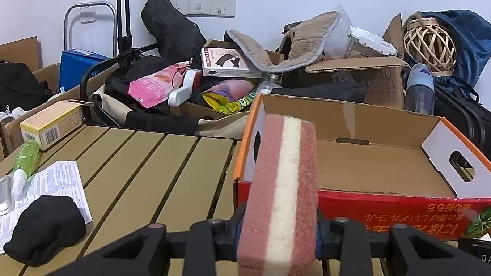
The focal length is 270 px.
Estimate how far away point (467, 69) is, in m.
0.676
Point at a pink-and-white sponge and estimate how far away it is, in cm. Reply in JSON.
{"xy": [281, 190], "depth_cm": 11.5}
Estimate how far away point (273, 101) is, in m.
0.418
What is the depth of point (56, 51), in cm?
85.1
